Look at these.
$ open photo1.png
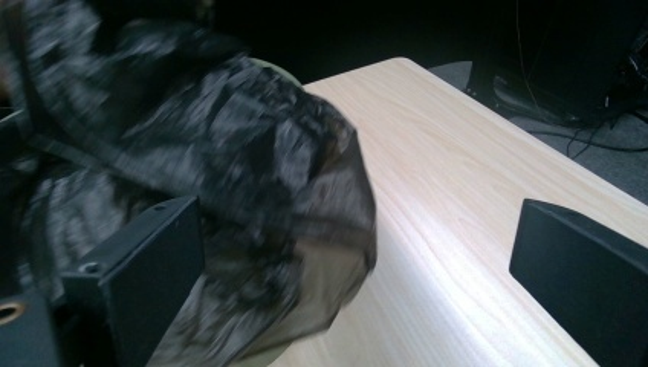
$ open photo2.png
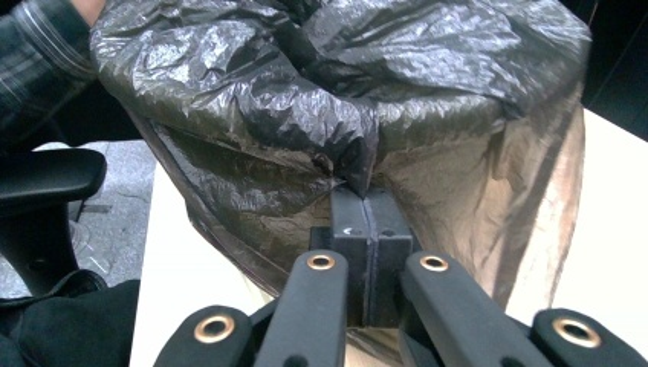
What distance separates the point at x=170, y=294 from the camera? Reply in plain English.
As far as I can tell, the point at x=170, y=294 is 10.4 inches from the camera.
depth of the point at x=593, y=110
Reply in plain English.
Looking through the camera, the point at x=593, y=110 is about 54.4 inches away.
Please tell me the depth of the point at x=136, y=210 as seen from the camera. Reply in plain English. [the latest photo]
The estimated depth of the point at x=136, y=210 from the camera is 48.9 inches.
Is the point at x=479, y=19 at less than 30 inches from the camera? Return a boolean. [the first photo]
false
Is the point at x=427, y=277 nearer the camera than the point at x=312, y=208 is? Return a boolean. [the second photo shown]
true
